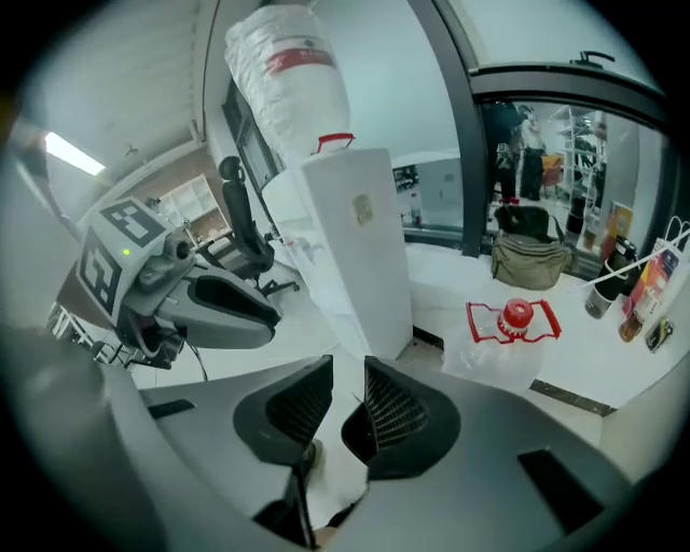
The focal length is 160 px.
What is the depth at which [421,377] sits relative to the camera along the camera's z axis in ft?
0.244

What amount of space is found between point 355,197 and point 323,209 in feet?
0.295

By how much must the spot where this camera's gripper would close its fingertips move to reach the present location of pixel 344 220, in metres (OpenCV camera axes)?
(-0.002, -0.180, 0.238)

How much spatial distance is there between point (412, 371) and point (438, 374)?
0.015 meters

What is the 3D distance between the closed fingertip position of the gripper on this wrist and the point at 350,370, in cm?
78.4

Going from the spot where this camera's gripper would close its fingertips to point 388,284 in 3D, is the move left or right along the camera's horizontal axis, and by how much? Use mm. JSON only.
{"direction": "right", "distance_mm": 139}

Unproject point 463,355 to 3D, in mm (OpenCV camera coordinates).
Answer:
(295, 199, 345)

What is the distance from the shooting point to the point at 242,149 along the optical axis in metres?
1.691

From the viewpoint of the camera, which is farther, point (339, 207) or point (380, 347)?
point (380, 347)

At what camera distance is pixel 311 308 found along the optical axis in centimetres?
124.1

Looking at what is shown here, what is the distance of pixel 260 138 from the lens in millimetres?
1219

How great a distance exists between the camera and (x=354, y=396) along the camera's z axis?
0.655 m

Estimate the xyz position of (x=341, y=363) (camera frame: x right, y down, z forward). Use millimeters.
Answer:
(-38, 459, 809)

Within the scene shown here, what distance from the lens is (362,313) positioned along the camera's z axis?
0.471 m

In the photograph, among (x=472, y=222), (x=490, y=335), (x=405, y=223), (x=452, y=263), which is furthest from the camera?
(x=405, y=223)

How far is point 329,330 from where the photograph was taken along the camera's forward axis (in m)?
1.016

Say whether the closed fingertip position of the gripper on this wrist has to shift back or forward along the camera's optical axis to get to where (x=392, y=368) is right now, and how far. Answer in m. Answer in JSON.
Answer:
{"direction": "back", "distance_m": 0.018}

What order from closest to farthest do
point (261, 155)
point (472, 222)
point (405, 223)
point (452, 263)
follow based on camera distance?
point (472, 222), point (452, 263), point (405, 223), point (261, 155)

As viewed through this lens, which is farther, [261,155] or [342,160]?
[261,155]

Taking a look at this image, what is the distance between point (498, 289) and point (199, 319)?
723 mm

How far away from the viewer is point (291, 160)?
0.366 metres

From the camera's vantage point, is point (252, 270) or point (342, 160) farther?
point (252, 270)

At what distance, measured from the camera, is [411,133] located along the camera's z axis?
0.558 metres

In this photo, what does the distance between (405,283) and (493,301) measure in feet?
1.023

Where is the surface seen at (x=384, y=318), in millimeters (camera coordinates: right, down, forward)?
(127, 144, 559)

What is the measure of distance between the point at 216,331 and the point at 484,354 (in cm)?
48.6

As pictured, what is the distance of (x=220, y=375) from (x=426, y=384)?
4.823 ft
